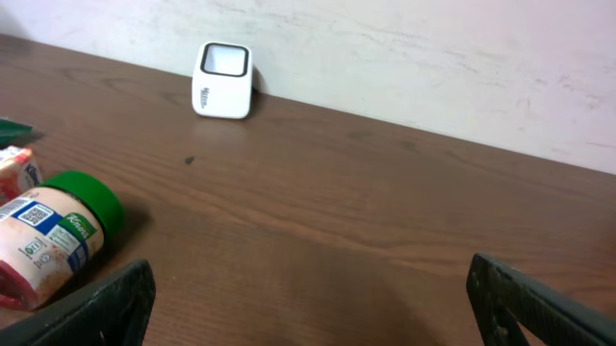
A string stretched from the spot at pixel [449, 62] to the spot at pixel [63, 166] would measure 580mm.
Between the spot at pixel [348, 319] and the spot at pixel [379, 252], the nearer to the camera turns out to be the spot at pixel [348, 319].
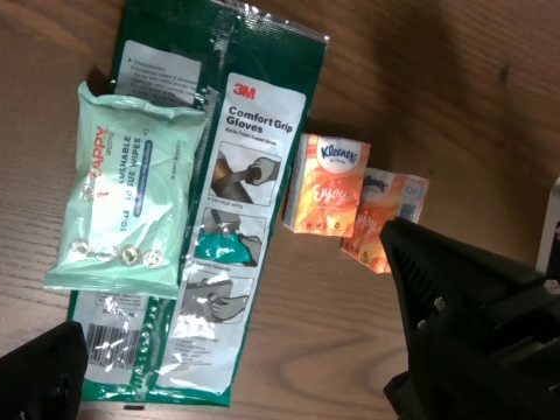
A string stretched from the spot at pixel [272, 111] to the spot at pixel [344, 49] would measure 80mm.
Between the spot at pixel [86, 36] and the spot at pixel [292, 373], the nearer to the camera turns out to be the spot at pixel [86, 36].
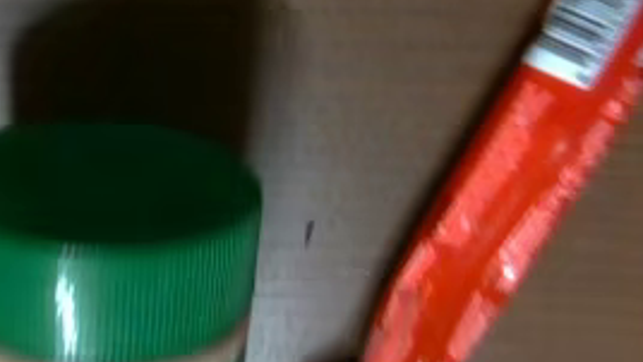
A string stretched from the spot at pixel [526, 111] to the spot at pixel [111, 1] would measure 92mm.
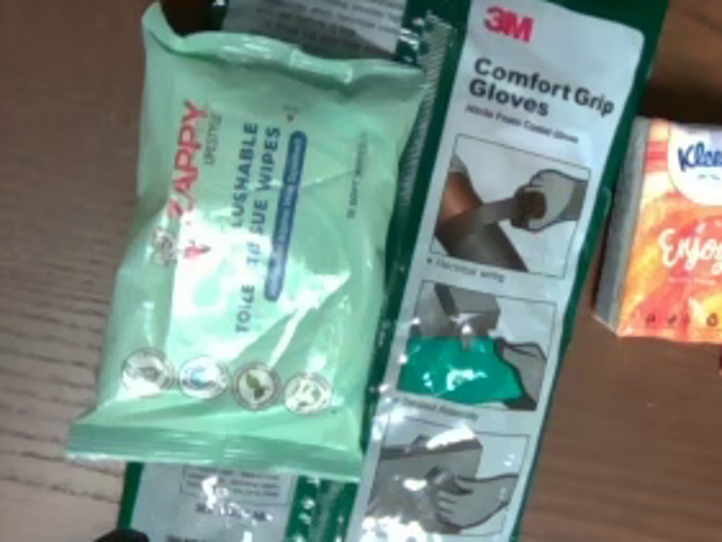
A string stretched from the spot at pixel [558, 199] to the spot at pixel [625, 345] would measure 68mm.
